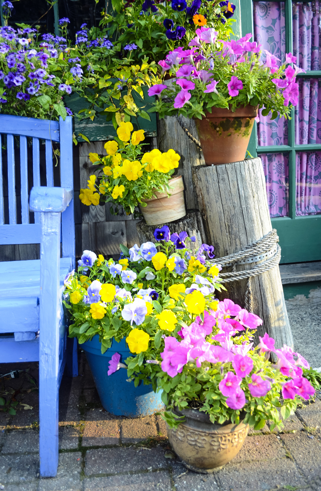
Between the cut log at (240, 230) and the weathered clay pot at (206, 441), which is nearer the lens?
the weathered clay pot
Which of these two is further from the camera: pixel (212, 116), the paving stone at (124, 460)?
pixel (212, 116)
If I'm looking through this camera, how far away is the blue glazed planter in m?
approximately 1.51 m
If I'm looking through this camera, how far away is pixel (266, 28) in m?
approximately 2.14 m
Can you tell how far pixel (68, 1) is from the camera in m?
approximately 1.98 m
Can you tell how far pixel (114, 88) is from the camera in m?
approximately 1.78 m
Estimate the real-world distance between pixel (114, 88) and the cut log at (240, 230). Answer in m.
approximately 0.62 m
